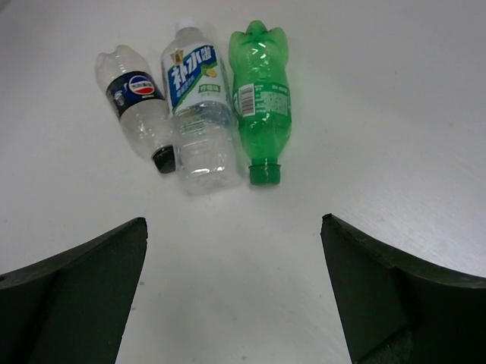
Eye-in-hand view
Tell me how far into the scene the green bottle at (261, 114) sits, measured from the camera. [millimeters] It's roughly 273 millimeters from the lens.
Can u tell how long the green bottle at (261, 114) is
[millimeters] 161 millimeters end to end.
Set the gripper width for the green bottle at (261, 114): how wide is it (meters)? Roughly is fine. Probably around 0.05 meters.
